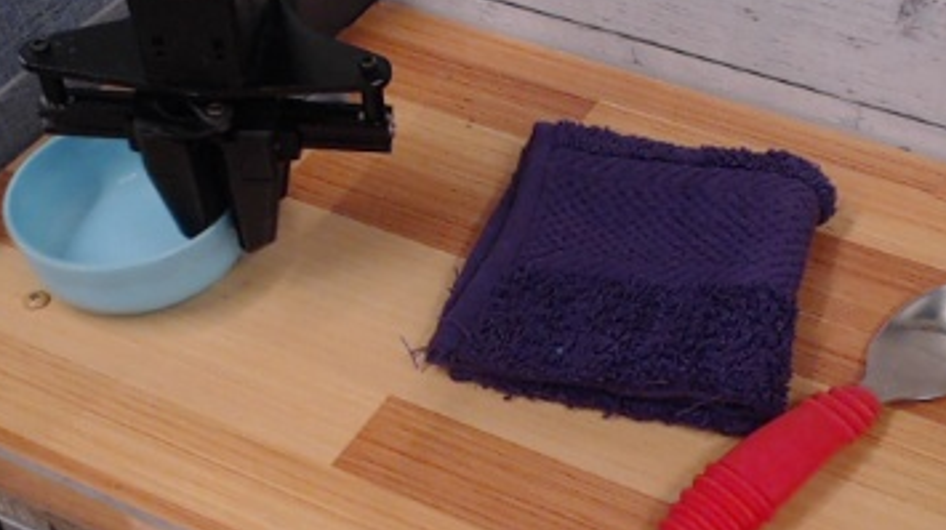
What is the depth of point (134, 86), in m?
0.450
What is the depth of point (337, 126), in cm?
46.7
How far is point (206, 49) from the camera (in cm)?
43.7
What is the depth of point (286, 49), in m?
0.458
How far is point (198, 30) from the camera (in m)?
0.432
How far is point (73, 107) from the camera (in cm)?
46.7
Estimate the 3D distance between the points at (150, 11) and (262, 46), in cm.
3.9
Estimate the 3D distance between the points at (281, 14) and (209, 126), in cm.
3.8
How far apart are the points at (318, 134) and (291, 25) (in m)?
0.032
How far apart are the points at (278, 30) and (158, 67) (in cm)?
3.8
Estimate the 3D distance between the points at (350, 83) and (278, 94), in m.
0.020
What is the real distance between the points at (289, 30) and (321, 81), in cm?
2.3
